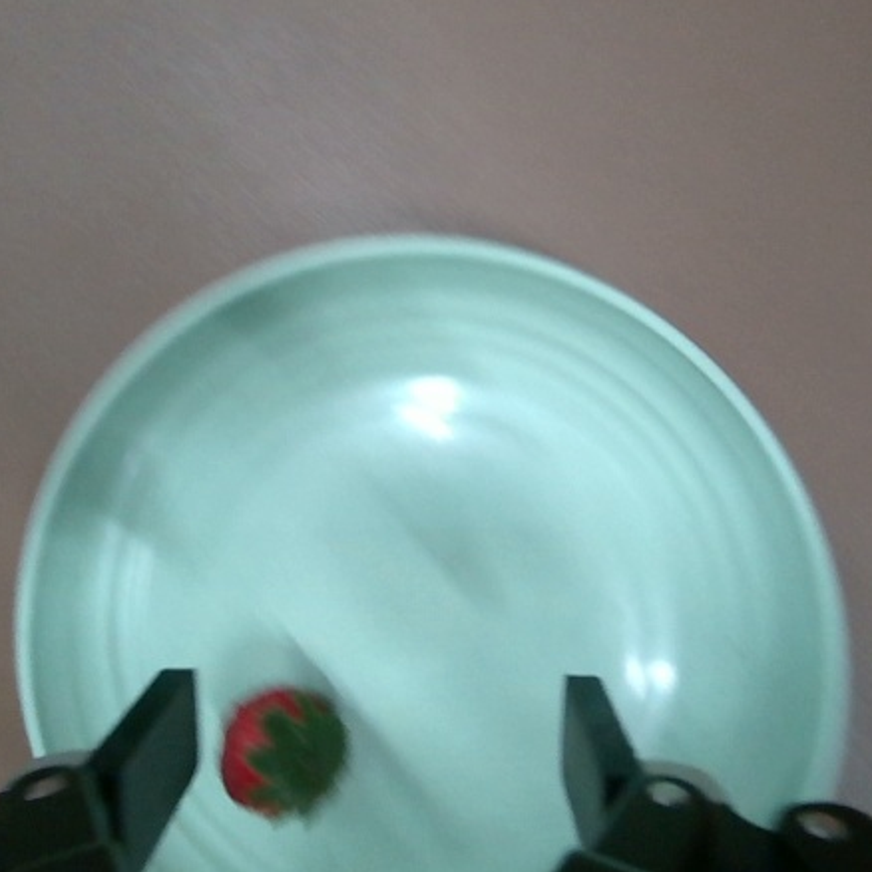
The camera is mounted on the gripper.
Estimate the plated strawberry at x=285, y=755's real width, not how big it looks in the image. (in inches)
1.3 in.
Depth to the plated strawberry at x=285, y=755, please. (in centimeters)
18.8 cm.
